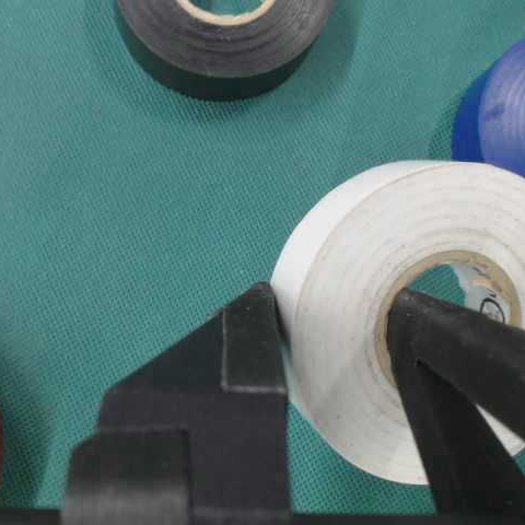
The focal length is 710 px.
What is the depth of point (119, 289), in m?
0.220
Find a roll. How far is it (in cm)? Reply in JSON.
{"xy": [208, 55], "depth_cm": 21.2}
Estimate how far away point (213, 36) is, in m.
0.213
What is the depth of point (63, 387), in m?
0.214
